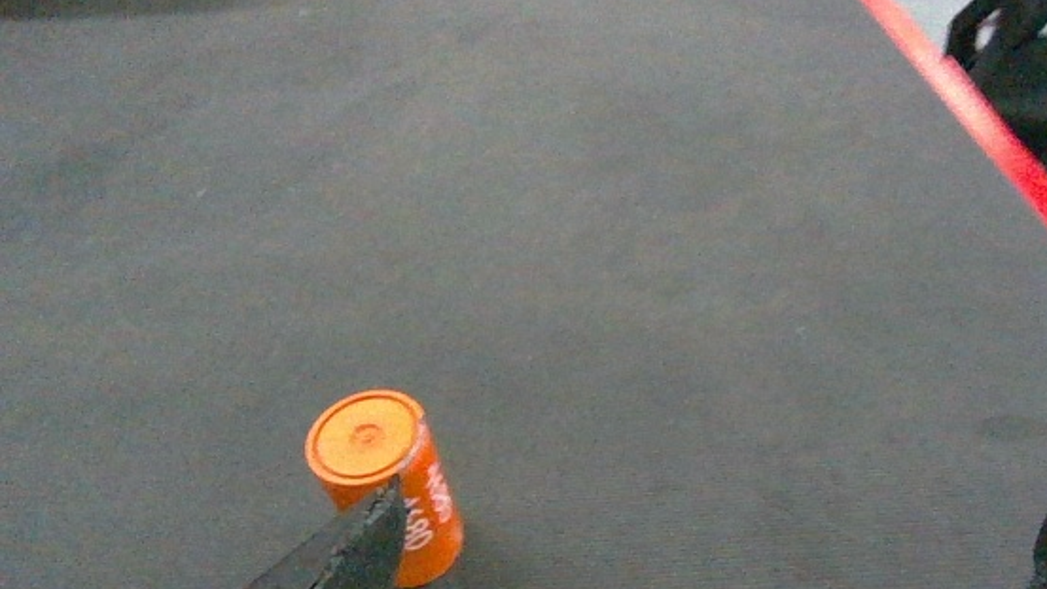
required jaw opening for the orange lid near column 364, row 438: 4.1 cm
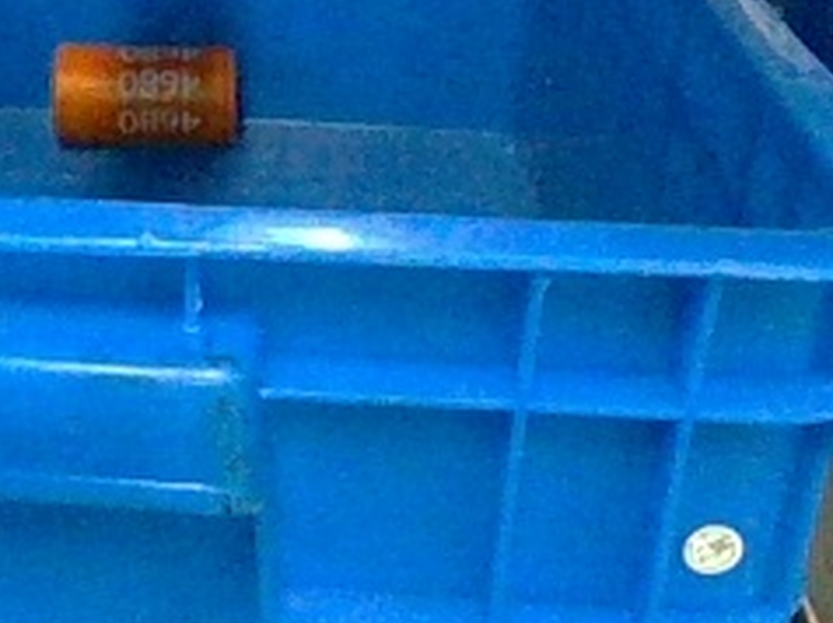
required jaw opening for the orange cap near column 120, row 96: 4.2 cm
